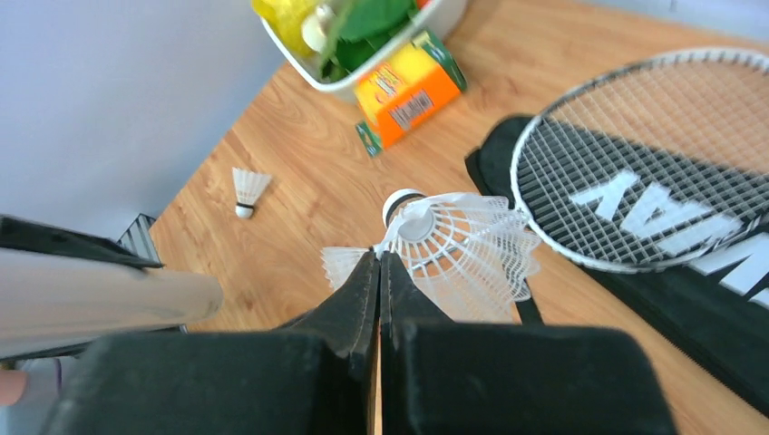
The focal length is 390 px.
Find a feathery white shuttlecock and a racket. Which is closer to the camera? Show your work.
Feathery white shuttlecock: pixel (252, 181), depth ≈ 60.7 cm
Racket: pixel (639, 169), depth ≈ 36.3 cm
Comparison: 36.3 < 60.7
Answer: racket
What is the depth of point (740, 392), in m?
0.283
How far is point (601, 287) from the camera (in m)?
0.354
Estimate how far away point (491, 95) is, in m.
0.490
